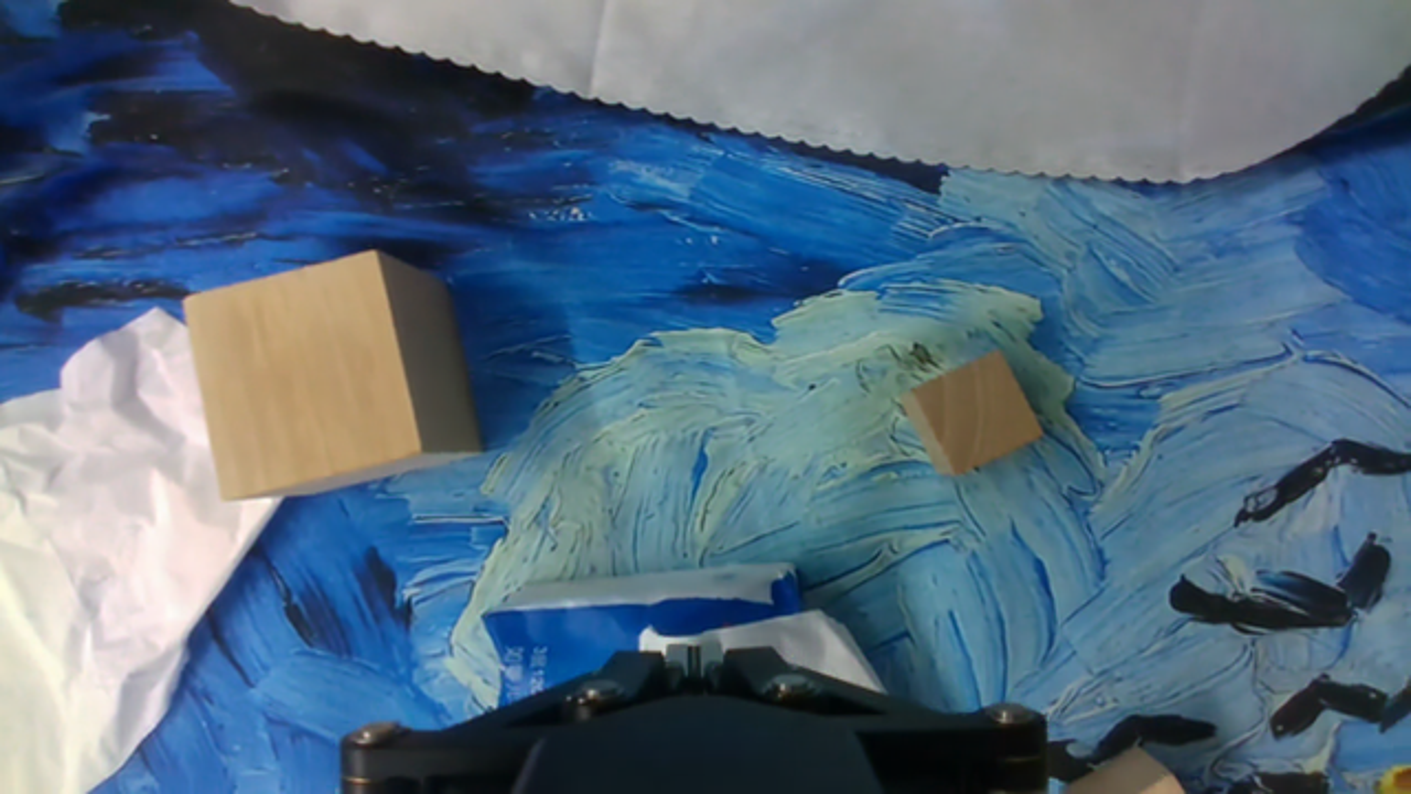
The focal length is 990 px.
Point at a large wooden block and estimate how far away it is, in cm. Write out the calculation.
Position in the image: (327, 369)
Edge pixels: (203, 402), (461, 344)
Size in pixels = sqrt((461 - 203)**2 + (402 - 344)**2) = 264 px
Actual size ~ 7.9 cm
Distance from the camera = focal length * actual size / size in pixels = 990 * 7.9 / 264 = 29.6 cm
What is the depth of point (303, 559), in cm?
33.6
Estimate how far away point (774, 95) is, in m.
0.336
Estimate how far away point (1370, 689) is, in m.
0.319
